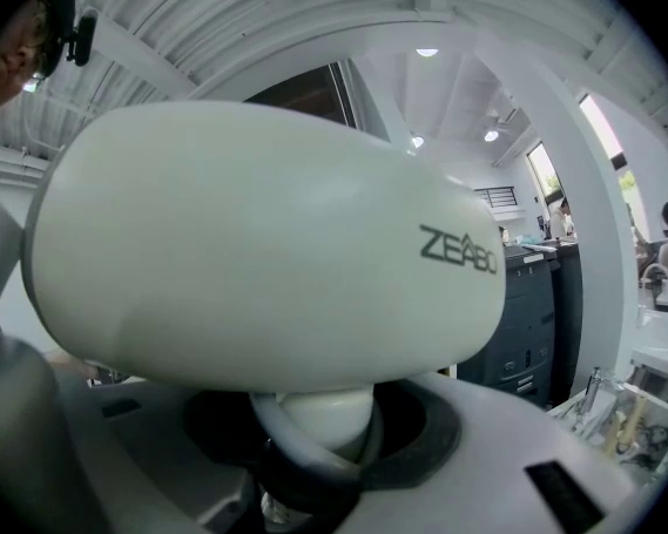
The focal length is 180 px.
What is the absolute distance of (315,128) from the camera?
0.047 meters

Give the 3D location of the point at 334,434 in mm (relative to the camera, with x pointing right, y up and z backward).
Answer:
(1, -77, -62)

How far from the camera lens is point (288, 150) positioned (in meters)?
0.042

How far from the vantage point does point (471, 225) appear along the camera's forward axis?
0.063 metres

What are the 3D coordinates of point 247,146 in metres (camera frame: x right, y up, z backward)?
(-0.022, 0.032, -0.038)

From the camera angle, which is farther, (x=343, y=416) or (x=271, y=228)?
(x=343, y=416)

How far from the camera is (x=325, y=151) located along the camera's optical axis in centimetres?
4.6

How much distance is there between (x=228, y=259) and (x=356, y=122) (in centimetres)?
193.8

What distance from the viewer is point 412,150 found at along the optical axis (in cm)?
62.1

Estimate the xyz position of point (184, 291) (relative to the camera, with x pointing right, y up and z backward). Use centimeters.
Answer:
(-3.4, -0.5, -3.3)

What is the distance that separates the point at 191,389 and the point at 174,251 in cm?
5.6

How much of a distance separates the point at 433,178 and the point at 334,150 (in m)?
0.041

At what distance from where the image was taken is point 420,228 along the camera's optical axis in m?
0.054

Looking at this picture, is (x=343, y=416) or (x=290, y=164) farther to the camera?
(x=343, y=416)

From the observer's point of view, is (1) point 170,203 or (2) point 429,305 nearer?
(1) point 170,203

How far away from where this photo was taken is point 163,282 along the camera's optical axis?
0.103ft

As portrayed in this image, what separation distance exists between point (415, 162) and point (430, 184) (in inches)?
0.41

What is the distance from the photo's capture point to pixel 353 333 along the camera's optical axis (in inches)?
1.91

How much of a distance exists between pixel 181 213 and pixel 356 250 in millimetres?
44

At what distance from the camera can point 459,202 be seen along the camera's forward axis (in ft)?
0.209
